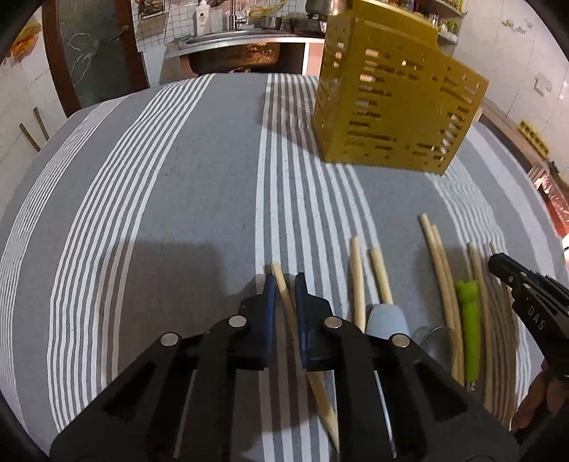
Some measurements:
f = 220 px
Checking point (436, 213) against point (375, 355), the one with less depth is point (375, 355).
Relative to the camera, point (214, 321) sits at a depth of 11.2 cm.
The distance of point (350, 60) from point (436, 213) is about 14.7 cm.
